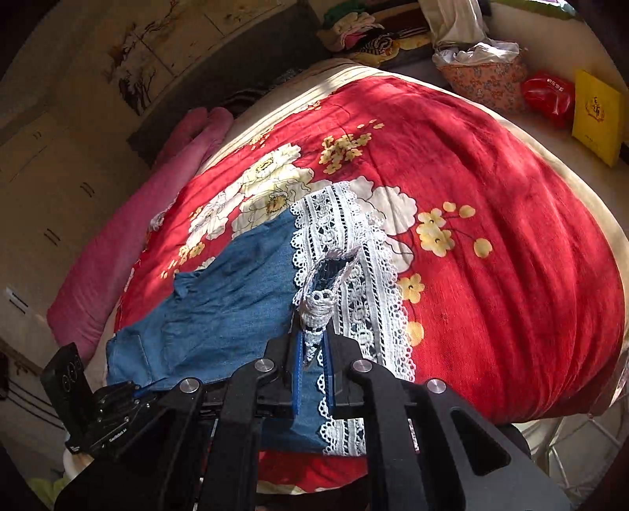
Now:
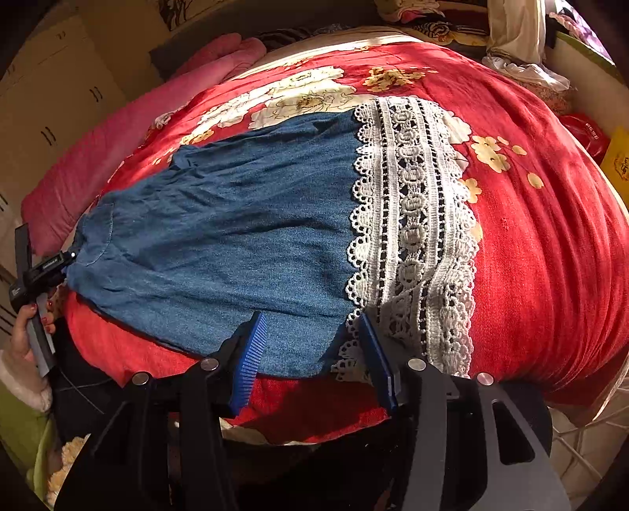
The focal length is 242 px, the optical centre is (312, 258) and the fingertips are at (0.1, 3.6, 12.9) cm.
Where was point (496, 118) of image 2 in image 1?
[444, 171]
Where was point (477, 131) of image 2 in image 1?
[422, 206]
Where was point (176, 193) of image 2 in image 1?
[185, 317]
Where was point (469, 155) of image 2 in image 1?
[414, 245]
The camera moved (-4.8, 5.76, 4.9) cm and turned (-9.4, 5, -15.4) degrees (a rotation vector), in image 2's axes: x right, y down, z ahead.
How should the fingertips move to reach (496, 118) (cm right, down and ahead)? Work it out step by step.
Same point in image 1: (444, 171)
Lens distortion: too large to triangulate
Depth by eye: about 15.9 cm
Right of the camera: about 18.7 cm
Down from the camera: about -14.2 cm
Offset = (right, down, depth) - fingertips = (18.7, -14.2, 15.9) - (0.1, 3.6, 12.9) = (18.6, -17.8, 3.0) cm
Is that point where the fingertips would close? no
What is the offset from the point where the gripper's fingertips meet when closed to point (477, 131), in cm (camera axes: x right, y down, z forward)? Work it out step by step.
Same point in image 1: (422, 206)
Lens distortion: too large to triangulate
Depth by eye: about 15.4 cm
Right of the camera: about 14.6 cm
Down from the camera: about -11.2 cm
Offset = (right, down, depth) - fingertips = (14.6, -11.2, 15.4) - (0.1, 3.6, 12.9) = (14.5, -14.8, 2.5) cm
Is that point where the fingertips would close? no
